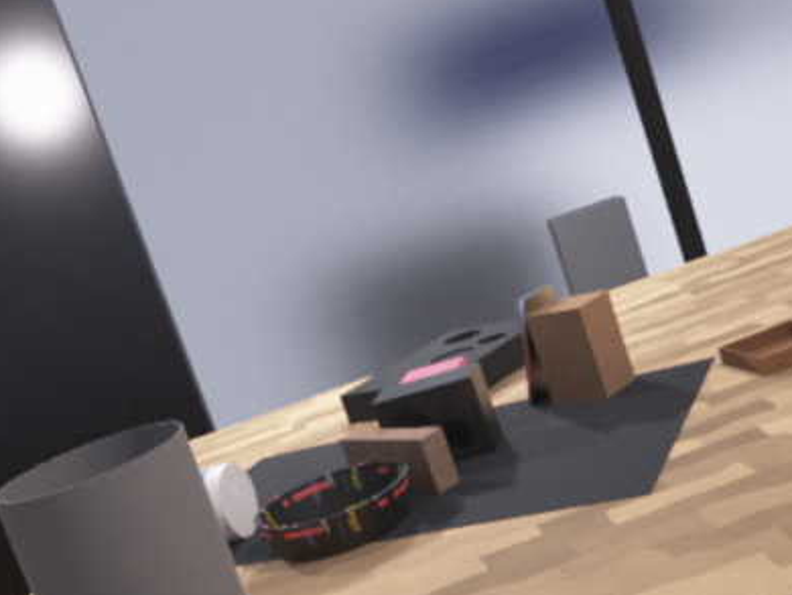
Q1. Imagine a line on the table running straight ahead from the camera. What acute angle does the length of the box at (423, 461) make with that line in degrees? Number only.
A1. 37

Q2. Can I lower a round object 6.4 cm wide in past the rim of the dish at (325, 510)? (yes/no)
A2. yes

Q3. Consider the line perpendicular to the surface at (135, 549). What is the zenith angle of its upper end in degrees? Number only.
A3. 90

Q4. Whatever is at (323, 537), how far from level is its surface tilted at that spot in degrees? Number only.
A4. 74

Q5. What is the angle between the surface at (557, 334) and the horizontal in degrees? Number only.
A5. 90

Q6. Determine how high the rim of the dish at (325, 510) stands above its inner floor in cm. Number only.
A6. 2.8

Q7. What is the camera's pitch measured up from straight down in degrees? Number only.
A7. 82

